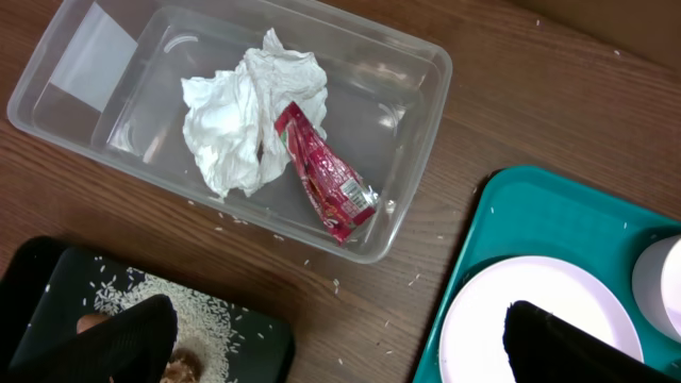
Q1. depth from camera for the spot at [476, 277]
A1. 13.3 inches

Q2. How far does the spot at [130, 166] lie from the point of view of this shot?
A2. 13.8 inches

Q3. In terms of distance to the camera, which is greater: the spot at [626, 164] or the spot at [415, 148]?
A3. the spot at [626, 164]

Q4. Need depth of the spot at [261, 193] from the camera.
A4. 14.2 inches

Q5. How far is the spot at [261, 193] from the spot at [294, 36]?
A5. 6.4 inches

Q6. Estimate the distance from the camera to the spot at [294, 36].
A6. 13.7 inches

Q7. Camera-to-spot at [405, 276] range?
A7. 13.9 inches

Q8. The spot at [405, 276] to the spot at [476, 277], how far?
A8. 2.7 inches

